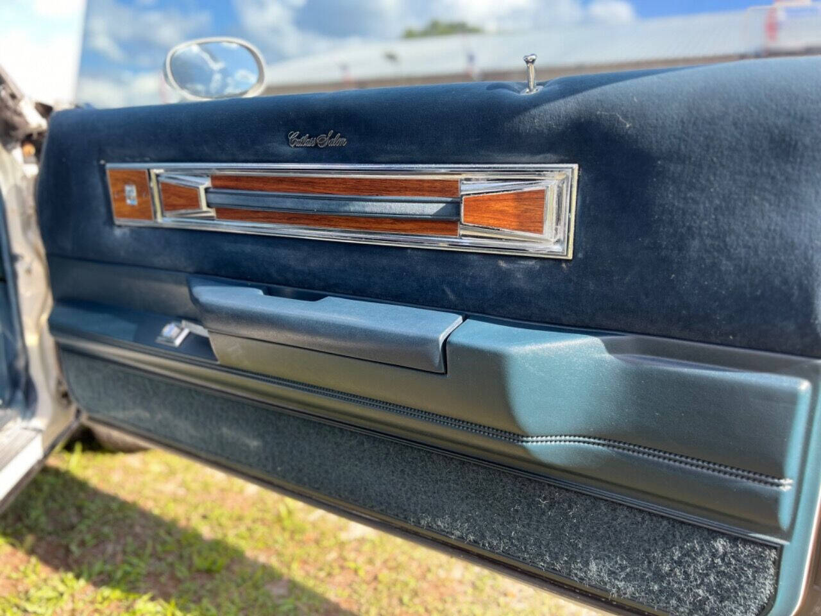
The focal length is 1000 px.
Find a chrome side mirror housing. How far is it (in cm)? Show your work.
Location: (215, 69)
Endpoints: (164, 68), (264, 69)
Span in pixels = √((264 - 164)² + (69 - 68)²) = 100 px
Actual span ≈ 15.6 cm
Distance from the camera = focal length × actual span / span in pixels = 1000 × 15.6 / 100 = 156.0 cm
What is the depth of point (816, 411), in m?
1.010
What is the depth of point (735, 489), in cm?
104.7
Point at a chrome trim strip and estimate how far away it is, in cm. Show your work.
Location: (465, 174)
Endpoints: (100, 161), (573, 210)
Span in pixels = √((573 - 100)² + (210 - 161)²) = 476 px
Actual span ≈ 54.5 cm
Distance from the camera = focal length × actual span / span in pixels = 1000 × 54.5 / 476 = 114.5 cm
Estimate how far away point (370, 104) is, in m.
1.202
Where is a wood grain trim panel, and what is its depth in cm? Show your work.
Location: (342, 185)
Endpoints: (211, 182), (457, 187)
Span in pixels = √((457 - 211)² + (187 - 182)²) = 246 px
Actual span ≈ 30.0 cm
Distance from the camera = focal length × actual span / span in pixels = 1000 × 30.0 / 246 = 122.0 cm
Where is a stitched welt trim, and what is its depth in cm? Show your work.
Location: (518, 437)
Endpoints: (52, 328), (788, 483)
Span in pixels = √((788 - 52)² + (483 - 328)²) = 752 px
Actual span ≈ 83.0 cm
Distance from the camera = focal length × actual span / span in pixels = 1000 × 83.0 / 752 = 110.4 cm
